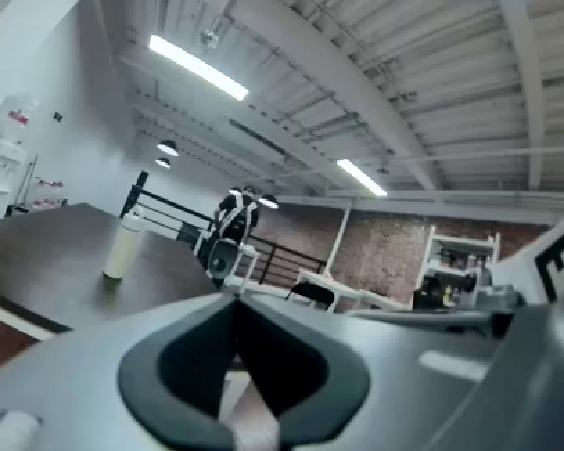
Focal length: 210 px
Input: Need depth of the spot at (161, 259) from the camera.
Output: About 80 cm.
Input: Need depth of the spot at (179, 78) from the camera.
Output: About 229 cm.
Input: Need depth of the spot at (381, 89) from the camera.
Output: About 190 cm.
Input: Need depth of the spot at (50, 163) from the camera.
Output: About 156 cm.
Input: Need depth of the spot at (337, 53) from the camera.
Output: About 156 cm.
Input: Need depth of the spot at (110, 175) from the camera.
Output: About 368 cm.
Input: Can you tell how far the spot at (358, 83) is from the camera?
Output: It's 175 cm away.
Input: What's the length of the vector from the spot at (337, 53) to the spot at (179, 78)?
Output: roughly 219 cm
